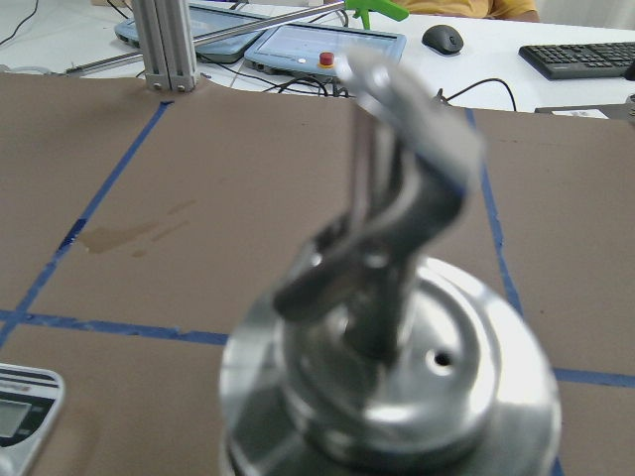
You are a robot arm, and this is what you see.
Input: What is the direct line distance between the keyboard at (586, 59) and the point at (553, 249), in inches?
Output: approx. 29.3 inches
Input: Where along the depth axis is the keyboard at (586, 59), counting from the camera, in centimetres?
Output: approx. 96.2 centimetres
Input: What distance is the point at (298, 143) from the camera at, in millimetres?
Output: approx. 544 millimetres
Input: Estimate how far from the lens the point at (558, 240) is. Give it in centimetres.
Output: approx. 43.7 centimetres
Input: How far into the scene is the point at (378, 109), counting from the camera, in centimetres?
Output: approx. 13.7 centimetres
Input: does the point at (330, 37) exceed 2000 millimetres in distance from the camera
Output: nope
